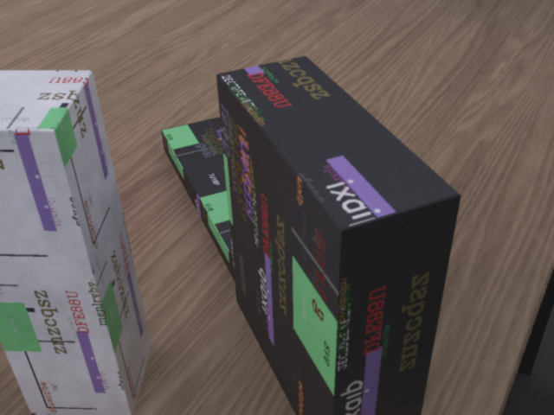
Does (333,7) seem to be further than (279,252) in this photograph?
Yes

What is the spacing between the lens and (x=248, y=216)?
0.413m

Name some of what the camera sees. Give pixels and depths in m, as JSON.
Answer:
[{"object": "box", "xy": [332, 241], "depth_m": 0.287}]

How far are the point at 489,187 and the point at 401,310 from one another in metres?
0.346

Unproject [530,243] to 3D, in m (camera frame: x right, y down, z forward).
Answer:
(0.220, 0.031, 0.563)

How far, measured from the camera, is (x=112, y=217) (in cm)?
38.5

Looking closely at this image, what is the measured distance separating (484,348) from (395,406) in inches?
5.06

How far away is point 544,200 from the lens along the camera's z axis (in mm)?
611

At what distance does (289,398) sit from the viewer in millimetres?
435

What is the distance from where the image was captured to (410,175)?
30.4 centimetres

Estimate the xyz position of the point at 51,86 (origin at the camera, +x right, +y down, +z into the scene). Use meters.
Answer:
(-0.115, -0.062, 0.332)

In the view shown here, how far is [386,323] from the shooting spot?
12.80 inches

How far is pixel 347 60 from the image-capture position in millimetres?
865

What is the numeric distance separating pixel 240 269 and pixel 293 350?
97 mm

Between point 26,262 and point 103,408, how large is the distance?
0.427 ft

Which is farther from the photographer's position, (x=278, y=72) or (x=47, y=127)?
(x=278, y=72)

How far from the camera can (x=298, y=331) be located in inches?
14.74

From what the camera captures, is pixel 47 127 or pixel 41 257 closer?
pixel 47 127
